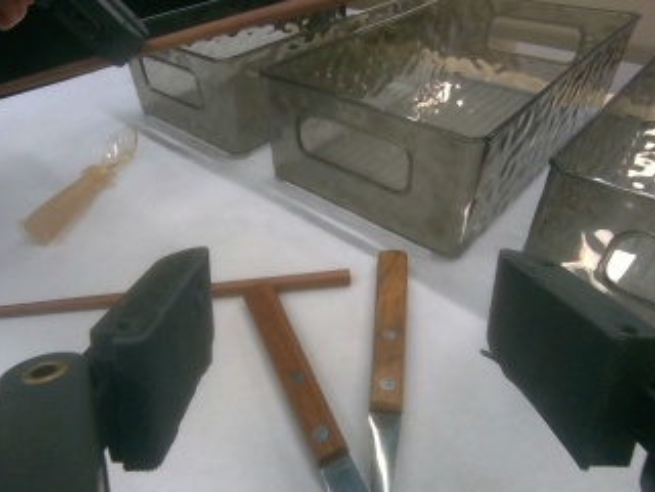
1. Depth ordering question: the spot at pixel x=265, y=160 in front of the spot at pixel x=608, y=288 relative to the camera? Format: JSON
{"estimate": false}
2. distance from camera to the spot at pixel x=224, y=80? In cm, please. Format: JSON
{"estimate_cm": 30.8}
3. Quick one: depth of the spot at pixel x=633, y=173? In cm, please. Format: JSON
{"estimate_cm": 32.0}
4. the camera and the spot at pixel x=324, y=353 more than 15 cm apart? Format: JSON
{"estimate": true}
